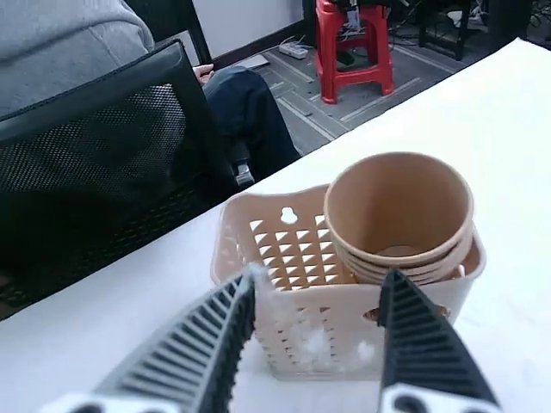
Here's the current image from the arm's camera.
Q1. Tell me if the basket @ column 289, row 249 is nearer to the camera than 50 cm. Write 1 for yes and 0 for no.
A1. 1

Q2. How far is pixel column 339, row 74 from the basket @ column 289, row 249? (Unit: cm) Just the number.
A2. 167.1

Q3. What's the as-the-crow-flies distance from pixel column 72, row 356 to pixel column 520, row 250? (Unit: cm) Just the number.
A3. 45.1

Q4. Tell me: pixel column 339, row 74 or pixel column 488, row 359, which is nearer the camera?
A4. pixel column 488, row 359

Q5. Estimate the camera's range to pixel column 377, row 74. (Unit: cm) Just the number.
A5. 178.9

